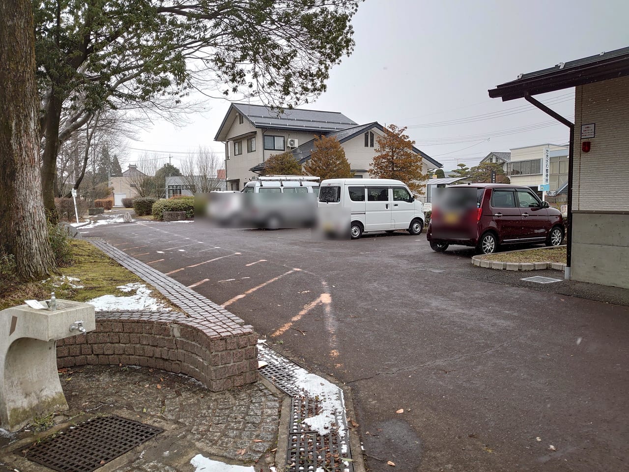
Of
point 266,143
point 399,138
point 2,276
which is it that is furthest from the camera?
point 266,143

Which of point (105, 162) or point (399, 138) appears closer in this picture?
point (399, 138)

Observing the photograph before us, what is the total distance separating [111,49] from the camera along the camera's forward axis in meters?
12.2

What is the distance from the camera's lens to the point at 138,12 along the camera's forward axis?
10.1 meters

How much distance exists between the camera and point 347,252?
12.7 m

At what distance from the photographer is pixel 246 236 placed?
1755 cm

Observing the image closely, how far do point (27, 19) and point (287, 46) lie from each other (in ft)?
22.2

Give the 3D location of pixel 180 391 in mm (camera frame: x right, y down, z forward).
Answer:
(-1151, 1332, 3842)

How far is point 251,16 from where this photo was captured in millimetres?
10961

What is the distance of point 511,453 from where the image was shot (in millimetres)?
2924

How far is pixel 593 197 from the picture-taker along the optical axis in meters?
7.86

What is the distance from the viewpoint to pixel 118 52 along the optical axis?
452 inches

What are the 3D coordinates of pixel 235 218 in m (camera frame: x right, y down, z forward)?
(-3.89, -0.86, 22.14)

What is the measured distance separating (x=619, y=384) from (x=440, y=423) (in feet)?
6.00

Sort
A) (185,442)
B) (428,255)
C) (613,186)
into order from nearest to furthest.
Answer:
(185,442) < (613,186) < (428,255)

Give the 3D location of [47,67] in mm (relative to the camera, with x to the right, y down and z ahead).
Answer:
(-6528, -4114, 10961)

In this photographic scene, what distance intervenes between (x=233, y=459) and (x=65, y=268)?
6206 millimetres

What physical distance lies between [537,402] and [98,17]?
1108 centimetres

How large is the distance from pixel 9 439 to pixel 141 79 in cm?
1227

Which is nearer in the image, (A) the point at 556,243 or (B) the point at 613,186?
(B) the point at 613,186

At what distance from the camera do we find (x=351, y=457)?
292 cm

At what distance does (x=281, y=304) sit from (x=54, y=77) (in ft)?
29.4
